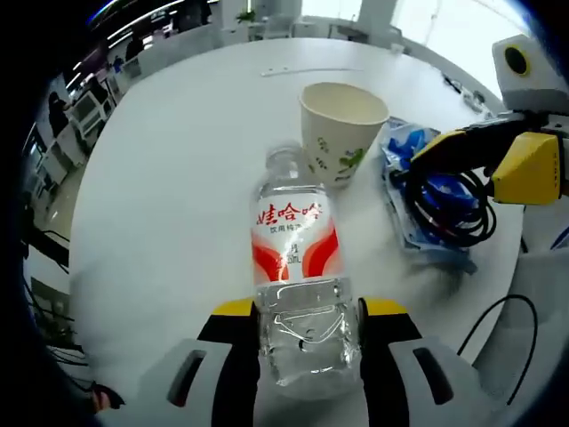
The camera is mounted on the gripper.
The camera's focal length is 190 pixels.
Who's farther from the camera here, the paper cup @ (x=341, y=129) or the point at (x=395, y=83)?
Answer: The point at (x=395, y=83)
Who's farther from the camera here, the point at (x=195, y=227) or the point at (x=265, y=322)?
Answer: The point at (x=195, y=227)
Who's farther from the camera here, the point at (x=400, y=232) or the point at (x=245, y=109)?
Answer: The point at (x=245, y=109)
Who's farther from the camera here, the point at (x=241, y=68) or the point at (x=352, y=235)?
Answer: The point at (x=241, y=68)
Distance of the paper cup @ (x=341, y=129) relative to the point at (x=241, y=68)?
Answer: Approximately 41.6 centimetres
